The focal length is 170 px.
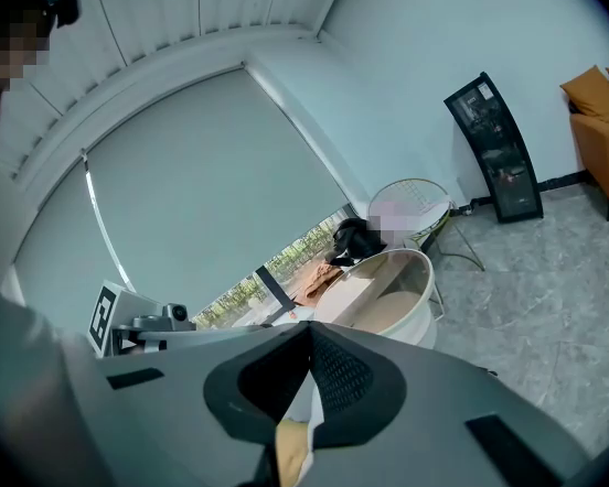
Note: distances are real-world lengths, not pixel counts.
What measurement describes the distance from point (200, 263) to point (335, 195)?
1143mm

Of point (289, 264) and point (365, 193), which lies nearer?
point (365, 193)

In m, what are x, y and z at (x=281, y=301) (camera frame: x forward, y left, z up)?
(1.187, 0.167, -0.424)

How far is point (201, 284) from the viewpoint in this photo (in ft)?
3.303

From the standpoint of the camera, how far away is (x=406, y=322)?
0.451 meters

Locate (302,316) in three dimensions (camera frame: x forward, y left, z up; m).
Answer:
(1.017, 0.013, -0.467)

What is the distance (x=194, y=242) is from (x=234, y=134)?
0.881 meters

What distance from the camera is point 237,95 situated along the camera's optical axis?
1.166 metres

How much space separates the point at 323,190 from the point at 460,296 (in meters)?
1.226

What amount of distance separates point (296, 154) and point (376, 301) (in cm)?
126.2

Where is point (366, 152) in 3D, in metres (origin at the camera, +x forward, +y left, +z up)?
(1.225, -0.509, 0.753)

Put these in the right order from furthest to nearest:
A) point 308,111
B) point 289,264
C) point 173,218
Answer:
point 289,264, point 308,111, point 173,218

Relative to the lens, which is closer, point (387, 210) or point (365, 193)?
point (387, 210)

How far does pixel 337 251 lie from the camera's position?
1183mm

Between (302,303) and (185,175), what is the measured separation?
123.4cm

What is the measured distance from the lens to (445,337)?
2.061 ft

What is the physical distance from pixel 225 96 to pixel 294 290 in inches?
72.64

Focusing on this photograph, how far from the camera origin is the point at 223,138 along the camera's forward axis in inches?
43.78

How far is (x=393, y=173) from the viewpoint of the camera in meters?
1.297

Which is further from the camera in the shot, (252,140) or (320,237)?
(320,237)

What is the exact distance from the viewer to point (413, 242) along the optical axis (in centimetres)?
92.7

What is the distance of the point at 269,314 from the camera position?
122.5 cm

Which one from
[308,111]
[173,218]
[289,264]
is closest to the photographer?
[173,218]
